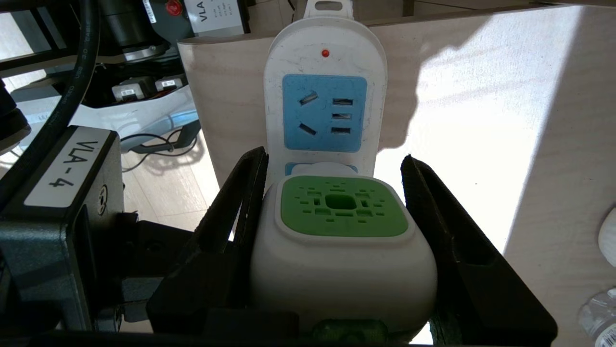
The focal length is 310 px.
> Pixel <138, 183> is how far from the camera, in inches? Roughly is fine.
It's roughly 44 inches from the lens.
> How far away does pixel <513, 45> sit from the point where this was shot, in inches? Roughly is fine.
I'd say 6 inches.
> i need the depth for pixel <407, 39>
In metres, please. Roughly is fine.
The depth is 0.16 metres.
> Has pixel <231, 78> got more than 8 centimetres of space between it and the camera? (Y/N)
Y.
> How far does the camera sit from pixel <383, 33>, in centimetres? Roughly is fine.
That's 16 centimetres.
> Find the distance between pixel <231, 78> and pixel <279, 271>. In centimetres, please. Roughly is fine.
Close to 13 centimetres.
